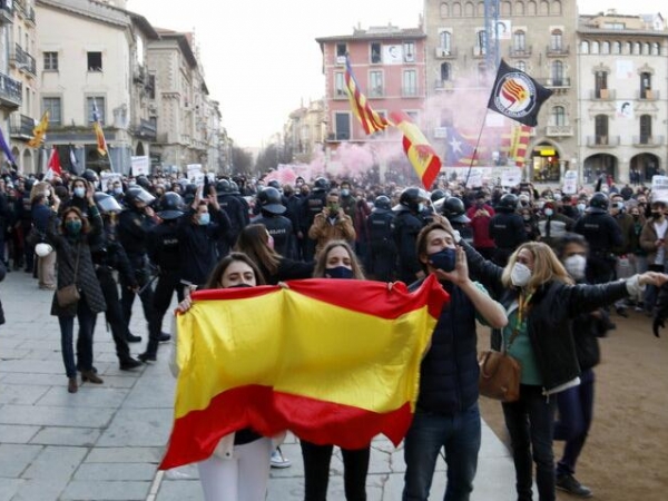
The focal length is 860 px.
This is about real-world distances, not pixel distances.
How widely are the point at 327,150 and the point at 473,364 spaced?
5455cm

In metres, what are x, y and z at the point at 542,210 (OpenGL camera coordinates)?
(3.72, 0.71, -15.53)

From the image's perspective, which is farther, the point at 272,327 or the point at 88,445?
the point at 88,445

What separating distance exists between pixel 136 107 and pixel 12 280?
136 ft

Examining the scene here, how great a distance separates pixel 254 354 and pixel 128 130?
48319 millimetres

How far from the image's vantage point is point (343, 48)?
65.6m

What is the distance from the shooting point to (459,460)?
4.41 m

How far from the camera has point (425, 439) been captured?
4.31 m

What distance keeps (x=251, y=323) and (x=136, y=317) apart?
831cm

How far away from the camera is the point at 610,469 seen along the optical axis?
245 inches

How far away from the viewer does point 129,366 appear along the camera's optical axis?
8.71 meters

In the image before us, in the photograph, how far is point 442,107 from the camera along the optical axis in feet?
187

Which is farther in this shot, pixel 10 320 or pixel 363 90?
pixel 363 90

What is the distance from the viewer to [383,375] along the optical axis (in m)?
4.32

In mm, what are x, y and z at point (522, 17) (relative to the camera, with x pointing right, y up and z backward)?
(13933, 17241, -64246)

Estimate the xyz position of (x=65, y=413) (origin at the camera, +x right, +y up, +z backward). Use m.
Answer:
(-2.23, -1.35, -7.05)

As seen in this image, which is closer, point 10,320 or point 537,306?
point 537,306

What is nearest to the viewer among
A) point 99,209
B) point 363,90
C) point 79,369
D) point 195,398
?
point 195,398

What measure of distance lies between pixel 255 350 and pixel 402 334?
737 mm

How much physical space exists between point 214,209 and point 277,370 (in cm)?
541

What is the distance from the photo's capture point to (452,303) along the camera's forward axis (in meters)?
4.38

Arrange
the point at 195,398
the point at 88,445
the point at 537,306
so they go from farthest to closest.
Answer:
the point at 88,445
the point at 537,306
the point at 195,398

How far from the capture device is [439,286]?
428 centimetres
